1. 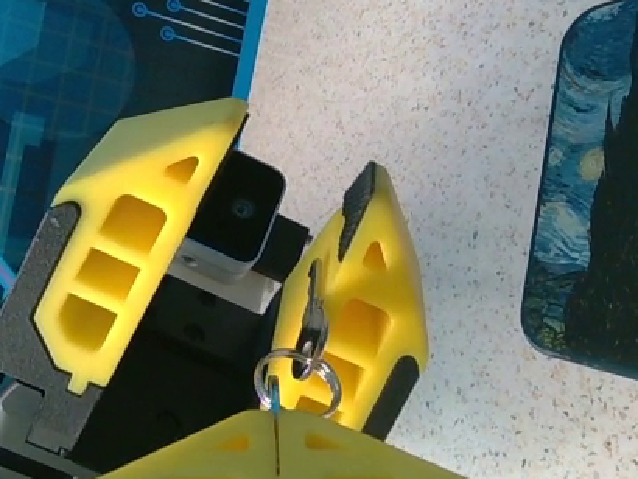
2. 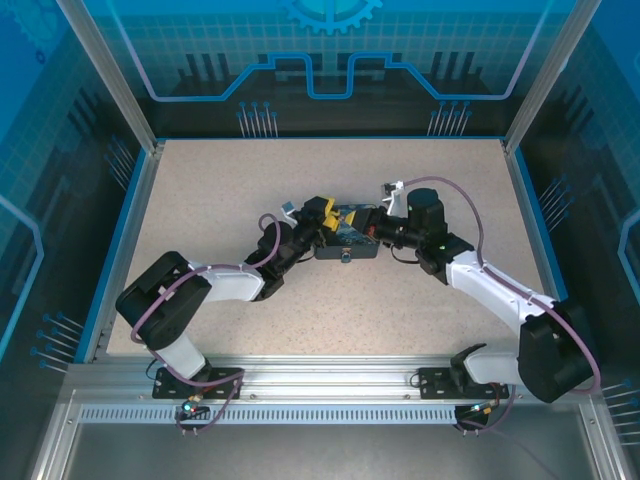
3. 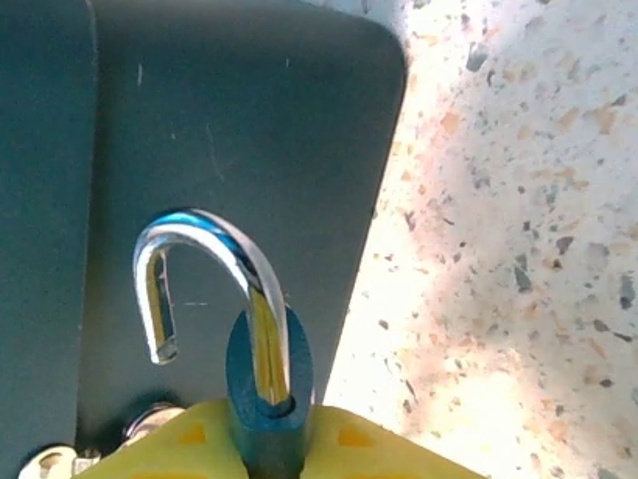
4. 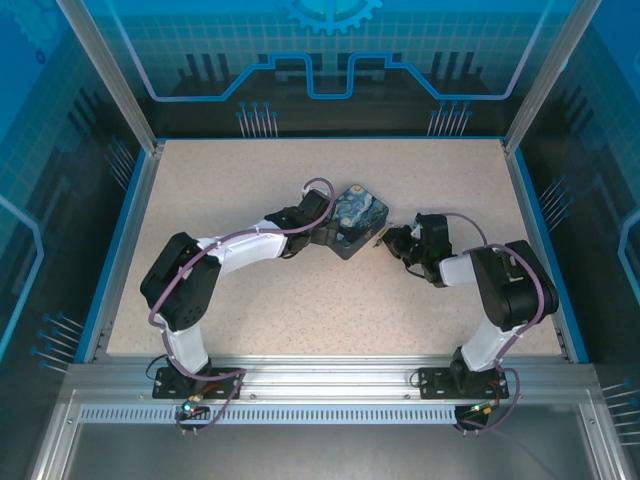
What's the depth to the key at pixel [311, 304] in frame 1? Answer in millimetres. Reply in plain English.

Estimated at 127 mm.

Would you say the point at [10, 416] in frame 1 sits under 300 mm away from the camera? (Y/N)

Y

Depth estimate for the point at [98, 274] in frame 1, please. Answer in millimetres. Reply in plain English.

119 mm, roughly.

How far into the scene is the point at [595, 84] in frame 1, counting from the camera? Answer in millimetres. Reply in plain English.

Around 222 mm.

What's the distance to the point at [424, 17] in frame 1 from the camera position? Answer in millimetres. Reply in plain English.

About 441 mm.

